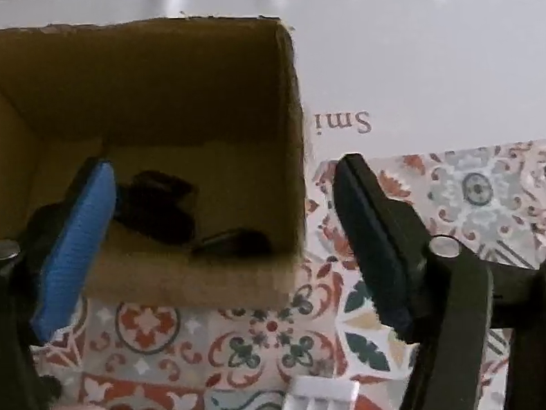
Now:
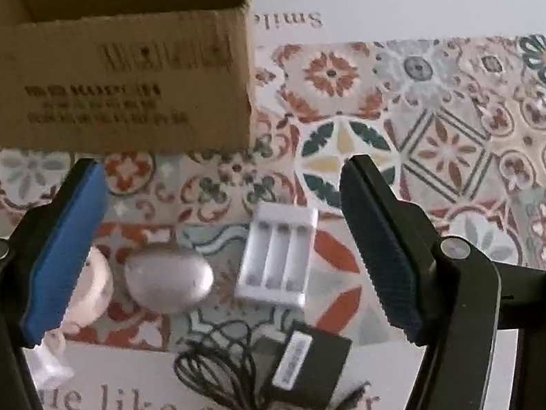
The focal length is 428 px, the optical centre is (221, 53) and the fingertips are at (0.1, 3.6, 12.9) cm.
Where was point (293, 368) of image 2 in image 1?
out of view
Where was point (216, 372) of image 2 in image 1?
out of view
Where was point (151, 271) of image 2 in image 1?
out of view
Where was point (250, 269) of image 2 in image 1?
out of view
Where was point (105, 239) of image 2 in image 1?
[126, 398]
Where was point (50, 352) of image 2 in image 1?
out of view
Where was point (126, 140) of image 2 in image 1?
[146, 287]
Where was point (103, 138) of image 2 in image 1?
[118, 283]
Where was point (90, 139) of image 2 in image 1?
[103, 284]
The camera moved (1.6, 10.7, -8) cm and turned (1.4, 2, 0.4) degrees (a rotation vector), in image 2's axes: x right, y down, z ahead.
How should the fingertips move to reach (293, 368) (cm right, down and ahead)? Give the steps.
In image 1: out of view, so can't triangulate
Depth by eye ≈ 19.3 cm
Right of the camera ≈ 4.1 cm
Down from the camera ≈ 18.0 cm
Offset = (right, down, depth) − fingertips = (4.1, 18.0, 19.3) − (0.1, 3.6, 12.9) = (4.0, 14.4, 6.4) cm
Between the fingers? no
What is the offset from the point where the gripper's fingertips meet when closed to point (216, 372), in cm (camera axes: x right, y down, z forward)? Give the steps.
In image 1: out of view, so can't triangulate
Depth by eye ≈ 19.9 cm
Right of the camera ≈ -0.3 cm
Down from the camera ≈ 18.7 cm
Offset = (right, down, depth) − fingertips = (-0.3, 18.7, 19.9) − (0.1, 3.6, 12.9) = (-0.4, 15.1, 7.0) cm
Between the fingers? no
